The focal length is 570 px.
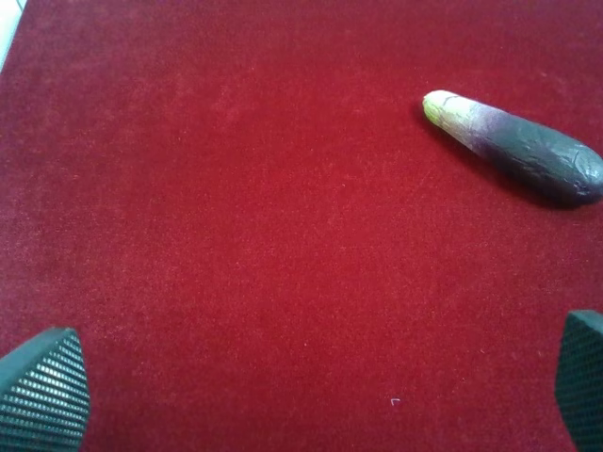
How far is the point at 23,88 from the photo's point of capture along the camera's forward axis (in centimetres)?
51.4

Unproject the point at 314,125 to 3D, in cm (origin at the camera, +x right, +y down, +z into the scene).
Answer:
(0.8, -8.6, 48.4)

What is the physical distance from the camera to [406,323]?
384 millimetres

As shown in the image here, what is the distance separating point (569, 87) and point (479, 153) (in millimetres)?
127

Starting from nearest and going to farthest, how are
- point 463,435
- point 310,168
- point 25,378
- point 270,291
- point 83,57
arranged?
point 25,378
point 463,435
point 270,291
point 310,168
point 83,57

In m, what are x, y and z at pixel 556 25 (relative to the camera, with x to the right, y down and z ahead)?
(0.238, -0.191, 0.548)

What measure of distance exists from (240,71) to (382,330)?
27.6 centimetres

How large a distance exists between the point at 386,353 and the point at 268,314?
83mm

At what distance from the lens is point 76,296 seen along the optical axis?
0.401 meters

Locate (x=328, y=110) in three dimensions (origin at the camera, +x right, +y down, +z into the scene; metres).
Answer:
(0.020, -0.100, 0.494)

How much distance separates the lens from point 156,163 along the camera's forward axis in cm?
46.5

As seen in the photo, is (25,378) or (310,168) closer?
(25,378)

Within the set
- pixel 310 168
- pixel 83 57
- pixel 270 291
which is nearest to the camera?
pixel 270 291

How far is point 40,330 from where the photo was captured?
387mm

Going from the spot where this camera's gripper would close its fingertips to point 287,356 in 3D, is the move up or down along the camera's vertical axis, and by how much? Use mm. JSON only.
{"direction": "down", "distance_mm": 56}

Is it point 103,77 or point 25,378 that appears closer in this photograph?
point 25,378

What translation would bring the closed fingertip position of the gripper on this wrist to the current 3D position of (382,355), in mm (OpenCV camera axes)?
(46, 55, 252)

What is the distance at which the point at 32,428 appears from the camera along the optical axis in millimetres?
98

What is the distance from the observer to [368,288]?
15.69 inches

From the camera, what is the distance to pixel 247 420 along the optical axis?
13.84 inches

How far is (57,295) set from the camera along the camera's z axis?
1.317 ft

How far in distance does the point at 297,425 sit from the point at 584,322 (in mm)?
266

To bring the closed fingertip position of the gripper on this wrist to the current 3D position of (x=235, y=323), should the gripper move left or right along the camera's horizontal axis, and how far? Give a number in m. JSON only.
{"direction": "left", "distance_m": 0.050}

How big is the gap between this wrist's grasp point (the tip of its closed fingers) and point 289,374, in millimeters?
255

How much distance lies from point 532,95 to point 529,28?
9.1cm

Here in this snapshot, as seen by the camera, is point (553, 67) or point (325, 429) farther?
point (553, 67)

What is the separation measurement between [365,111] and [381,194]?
8.9 centimetres
